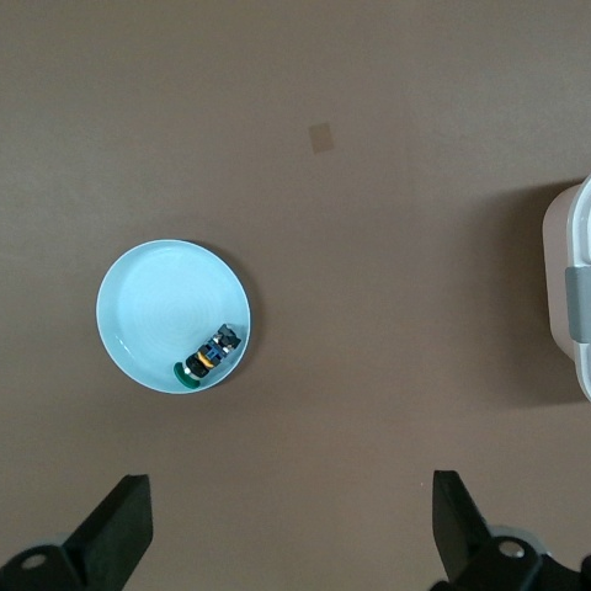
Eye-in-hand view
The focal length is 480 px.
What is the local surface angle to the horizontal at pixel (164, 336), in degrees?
1 degree.
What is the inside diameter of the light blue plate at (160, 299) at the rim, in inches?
7 inches.
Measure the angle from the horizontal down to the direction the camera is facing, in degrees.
78 degrees.
